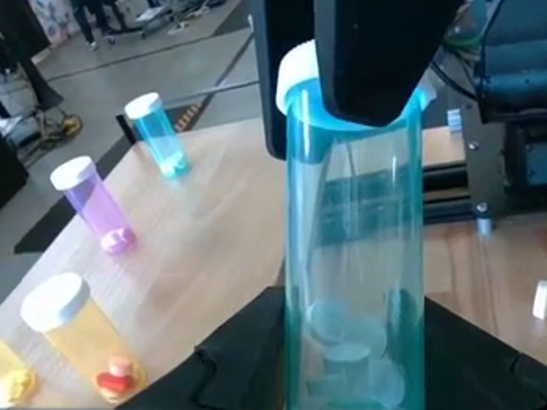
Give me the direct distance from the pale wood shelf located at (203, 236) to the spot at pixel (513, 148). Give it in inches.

11.2 in

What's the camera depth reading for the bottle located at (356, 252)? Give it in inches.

3.5 in

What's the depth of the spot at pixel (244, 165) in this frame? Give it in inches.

15.0 in

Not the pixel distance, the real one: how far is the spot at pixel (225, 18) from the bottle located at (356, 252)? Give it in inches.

208.8 in

